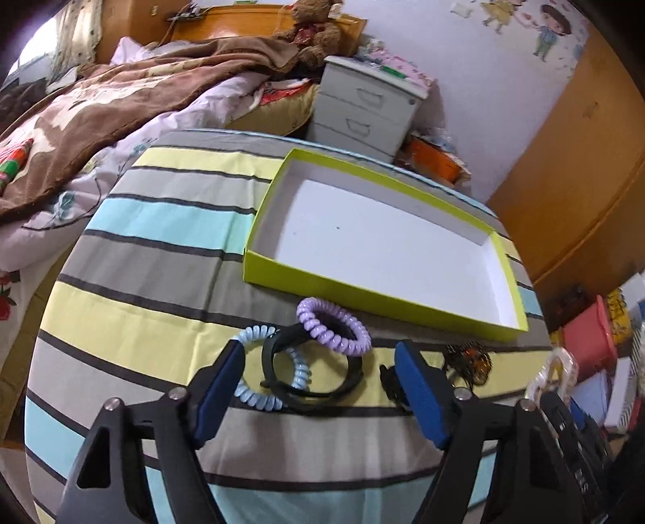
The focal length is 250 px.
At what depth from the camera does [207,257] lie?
17.4 cm

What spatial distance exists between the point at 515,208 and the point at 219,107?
119.8 centimetres

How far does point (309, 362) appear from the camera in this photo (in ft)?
0.505

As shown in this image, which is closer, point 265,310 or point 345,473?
point 345,473

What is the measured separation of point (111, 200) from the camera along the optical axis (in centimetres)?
17.5

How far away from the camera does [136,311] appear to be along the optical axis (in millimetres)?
135

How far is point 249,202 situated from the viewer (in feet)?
0.706

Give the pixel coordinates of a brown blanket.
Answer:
(121,96)

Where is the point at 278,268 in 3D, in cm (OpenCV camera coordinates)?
(-2.5, -0.5, 15.3)

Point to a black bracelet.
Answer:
[282, 389]

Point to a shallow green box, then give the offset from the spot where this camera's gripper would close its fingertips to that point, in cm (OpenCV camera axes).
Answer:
(363, 298), offset (3.0, -2.1, 3.6)

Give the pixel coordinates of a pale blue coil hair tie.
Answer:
(258,397)

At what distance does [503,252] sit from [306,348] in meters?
0.265

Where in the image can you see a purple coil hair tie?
(335,329)

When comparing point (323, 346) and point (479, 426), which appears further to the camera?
point (323, 346)

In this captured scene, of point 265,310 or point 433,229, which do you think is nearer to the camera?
point 265,310

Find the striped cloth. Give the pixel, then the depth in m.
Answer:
(141, 257), 0.157 m

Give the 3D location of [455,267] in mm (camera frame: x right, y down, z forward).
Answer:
(152, -11, 246)

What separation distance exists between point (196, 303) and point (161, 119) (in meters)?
0.466

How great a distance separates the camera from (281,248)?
0.637ft

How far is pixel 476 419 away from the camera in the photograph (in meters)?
0.057

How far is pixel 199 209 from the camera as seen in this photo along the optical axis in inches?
7.75

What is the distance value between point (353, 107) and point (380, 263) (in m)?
0.858
